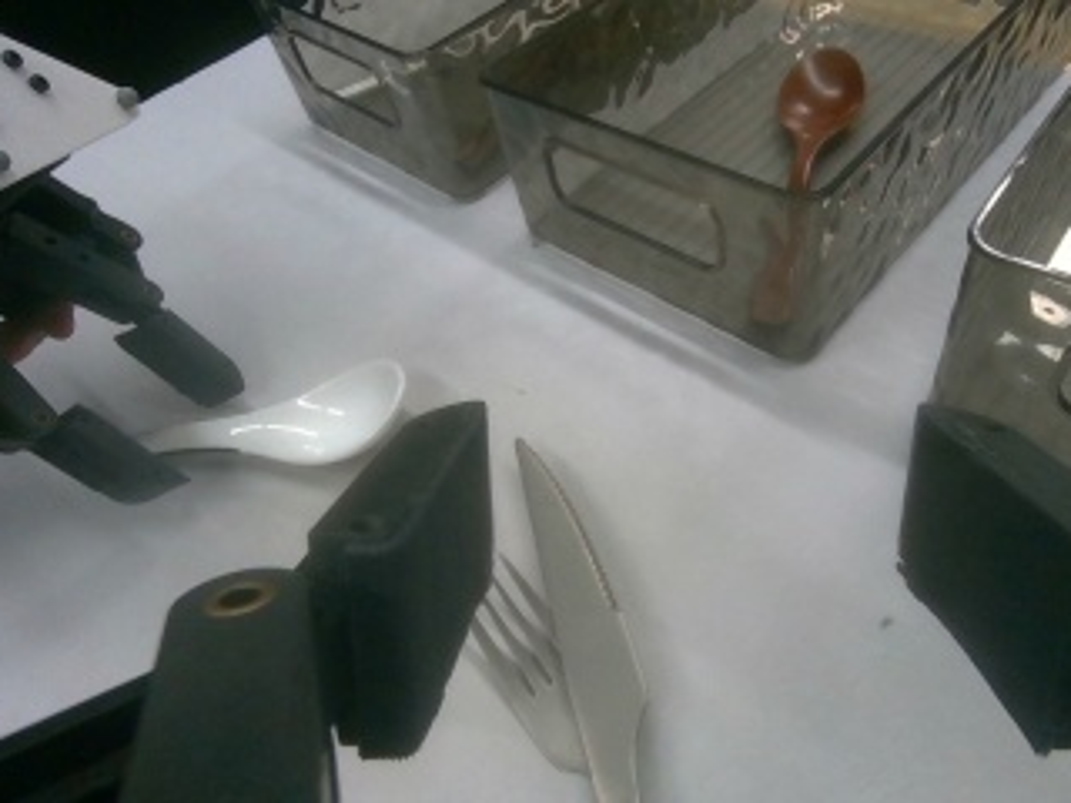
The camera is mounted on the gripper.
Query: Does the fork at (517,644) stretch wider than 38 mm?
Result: no
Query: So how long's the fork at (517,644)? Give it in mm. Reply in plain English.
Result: Around 57 mm long.
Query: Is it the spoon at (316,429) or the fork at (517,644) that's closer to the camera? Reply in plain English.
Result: The fork.
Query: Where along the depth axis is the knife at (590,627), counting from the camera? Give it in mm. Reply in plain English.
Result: Depth: 205 mm.
